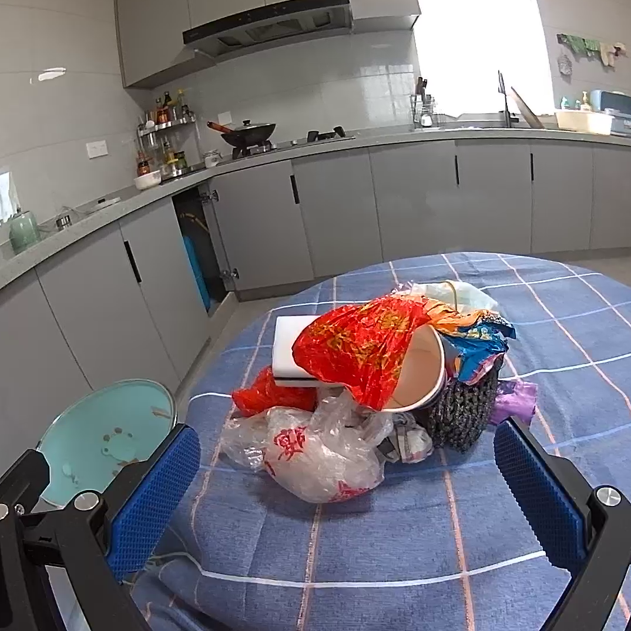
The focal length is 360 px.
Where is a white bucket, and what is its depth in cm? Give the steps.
Position in the image: (424, 361)
Endpoints: (407, 411), (438, 333)
Size in the image = sqrt((438 - 407)^2 + (411 - 333)^2) = 84 px
True size: about 5.1 cm
Depth = focal length * true size / size in the image = 360 * 5.1 / 84 = 21.9 cm
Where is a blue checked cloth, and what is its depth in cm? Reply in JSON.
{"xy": [414, 589], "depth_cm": 16.0}
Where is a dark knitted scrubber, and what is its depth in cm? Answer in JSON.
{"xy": [457, 419], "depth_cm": 22.7}
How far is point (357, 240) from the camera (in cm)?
184.9
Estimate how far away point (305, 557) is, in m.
0.187
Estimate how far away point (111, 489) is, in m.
0.068
